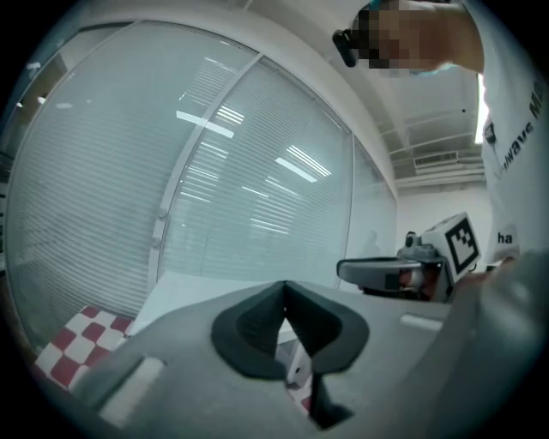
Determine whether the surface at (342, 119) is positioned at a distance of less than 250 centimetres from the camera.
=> Yes.
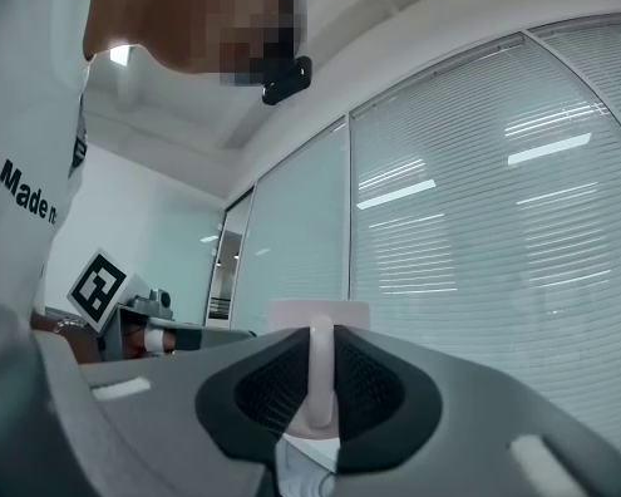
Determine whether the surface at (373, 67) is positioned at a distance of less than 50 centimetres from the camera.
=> No.
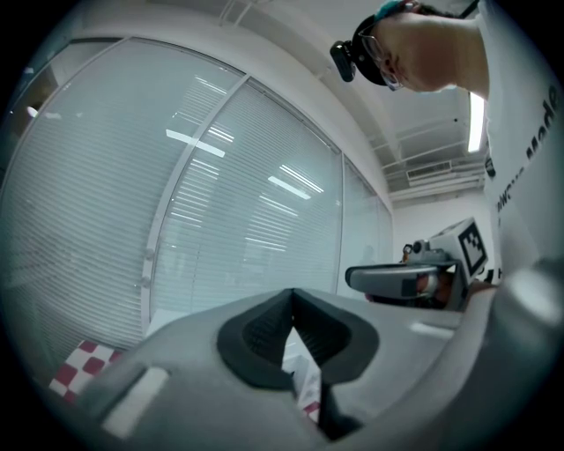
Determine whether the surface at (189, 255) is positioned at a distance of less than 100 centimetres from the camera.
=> Yes.
